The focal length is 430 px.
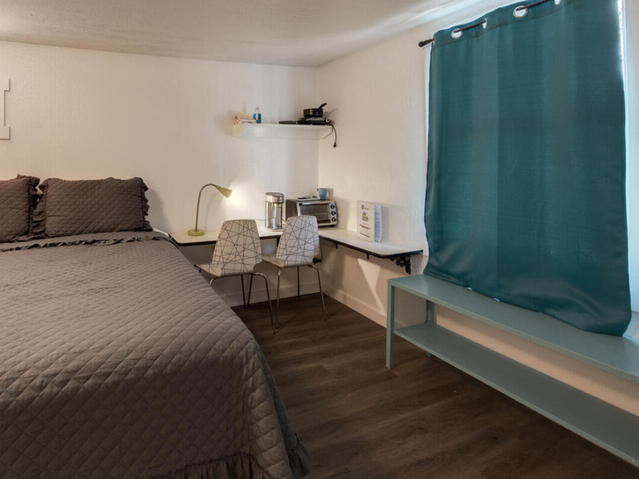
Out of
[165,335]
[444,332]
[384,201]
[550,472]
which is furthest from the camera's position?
[384,201]

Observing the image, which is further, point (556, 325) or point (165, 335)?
point (556, 325)

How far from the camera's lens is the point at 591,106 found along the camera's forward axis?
1994 millimetres

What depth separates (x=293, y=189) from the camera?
430 centimetres

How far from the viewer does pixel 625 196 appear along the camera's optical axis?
6.32ft

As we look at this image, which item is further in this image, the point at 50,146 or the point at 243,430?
the point at 50,146

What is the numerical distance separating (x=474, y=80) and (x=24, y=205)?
2983mm

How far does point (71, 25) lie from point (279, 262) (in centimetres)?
216

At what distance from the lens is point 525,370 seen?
231cm

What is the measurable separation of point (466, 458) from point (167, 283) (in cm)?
153

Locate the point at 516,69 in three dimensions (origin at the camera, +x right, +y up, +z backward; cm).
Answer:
(100, 87, -233)

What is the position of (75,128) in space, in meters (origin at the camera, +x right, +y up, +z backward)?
(-1.94, 0.88, -3.31)

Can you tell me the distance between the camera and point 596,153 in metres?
1.98

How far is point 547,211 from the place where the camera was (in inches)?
87.1

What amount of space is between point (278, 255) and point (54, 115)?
205 cm

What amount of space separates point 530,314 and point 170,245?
83.7 inches

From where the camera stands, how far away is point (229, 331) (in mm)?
1419

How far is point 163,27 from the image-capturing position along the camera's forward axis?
2.87m

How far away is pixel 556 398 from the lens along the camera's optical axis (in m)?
2.04

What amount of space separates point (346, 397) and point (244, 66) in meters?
3.02

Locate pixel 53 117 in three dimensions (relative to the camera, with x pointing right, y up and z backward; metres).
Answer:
(-2.06, 0.95, -3.24)

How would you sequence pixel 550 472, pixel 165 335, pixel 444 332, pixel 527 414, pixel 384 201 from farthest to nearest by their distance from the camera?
1. pixel 384 201
2. pixel 444 332
3. pixel 527 414
4. pixel 550 472
5. pixel 165 335
